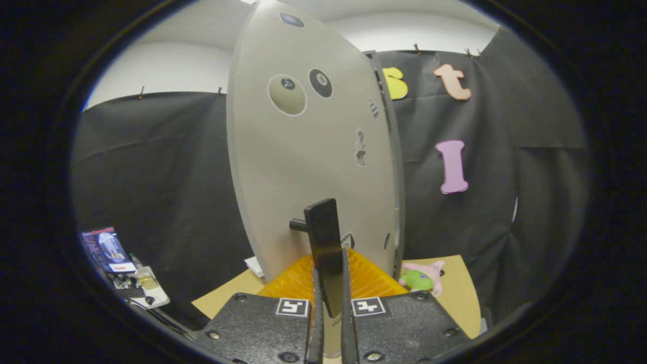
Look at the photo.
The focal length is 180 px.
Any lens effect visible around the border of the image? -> Yes, fisheye distortion with dark vignetting
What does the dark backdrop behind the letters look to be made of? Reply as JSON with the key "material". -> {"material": "fabric"}
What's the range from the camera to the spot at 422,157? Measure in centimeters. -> 78.3 cm
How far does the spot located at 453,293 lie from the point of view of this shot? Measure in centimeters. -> 42.9 cm
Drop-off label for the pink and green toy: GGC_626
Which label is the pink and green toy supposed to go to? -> GGC_626
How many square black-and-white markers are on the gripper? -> two
